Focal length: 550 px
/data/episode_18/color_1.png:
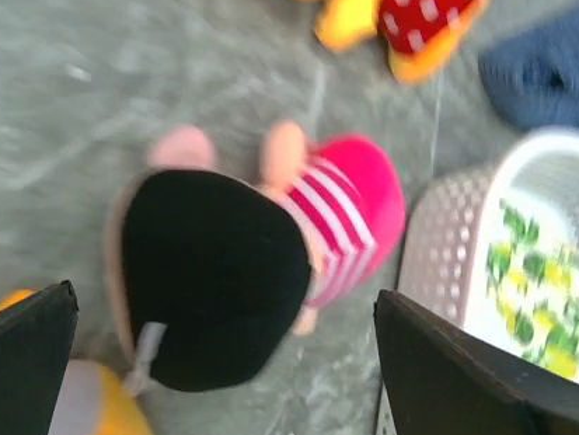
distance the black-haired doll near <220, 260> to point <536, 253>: 28.2 cm
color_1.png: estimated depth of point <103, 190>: 28.4 cm
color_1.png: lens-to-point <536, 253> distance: 41.3 cm
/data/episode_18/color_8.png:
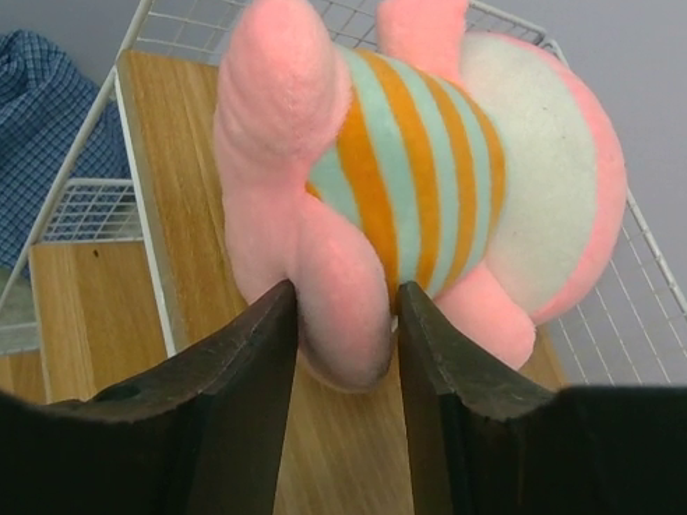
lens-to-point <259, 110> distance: 11.9 cm
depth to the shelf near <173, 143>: 19.1 cm
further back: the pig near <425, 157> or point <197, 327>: Point <197, 327>
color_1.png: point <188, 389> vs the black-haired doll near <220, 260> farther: Point <188, 389>
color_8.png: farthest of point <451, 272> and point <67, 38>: Point <67, 38>
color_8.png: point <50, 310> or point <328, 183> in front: Point <328, 183>
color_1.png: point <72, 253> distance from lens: 27.6 cm
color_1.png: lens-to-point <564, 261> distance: 41.7 cm
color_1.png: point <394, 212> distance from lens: 30.1 cm
